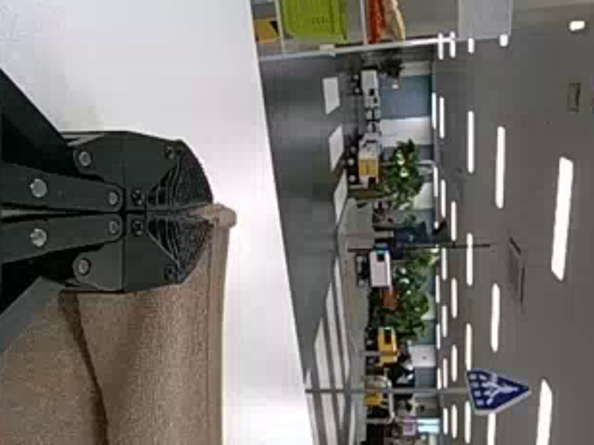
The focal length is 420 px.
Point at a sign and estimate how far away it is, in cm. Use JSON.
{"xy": [496, 392], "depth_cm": 340.4}
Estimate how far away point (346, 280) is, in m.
7.49
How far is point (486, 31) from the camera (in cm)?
155.3
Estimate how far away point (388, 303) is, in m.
10.47
